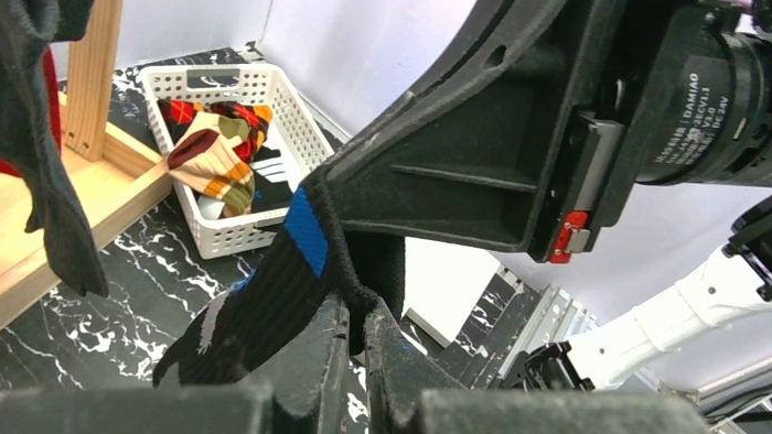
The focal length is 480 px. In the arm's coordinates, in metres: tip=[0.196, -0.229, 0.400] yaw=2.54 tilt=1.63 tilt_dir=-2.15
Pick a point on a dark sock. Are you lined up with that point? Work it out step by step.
Dark sock: pixel (259, 312)
Spot straight below the gripper: below the image
Offset right in the image ≈ -0.024 m
Offset up in the image ≈ 0.010 m
Image right, in the arm's axes = (cos(yaw), sin(yaw)) = (cos(2.54), sin(2.54)) = (-0.824, 0.566)
Image up, in the arm's axes = (-sin(yaw), cos(yaw)) = (-0.566, -0.824)
Move = offset right × image right + offset up × image up = -0.024 × (-0.824, 0.566) + 0.010 × (-0.566, -0.824) = (0.014, -0.022) m
New position = tip + move = (0.196, -0.229) + (0.014, -0.022) = (0.210, -0.251) m
Distance to move = √(0.014² + (-0.022)²) = 0.026 m
Lined up (within 0.02 m)? 0.026 ≥ 0.02, so no
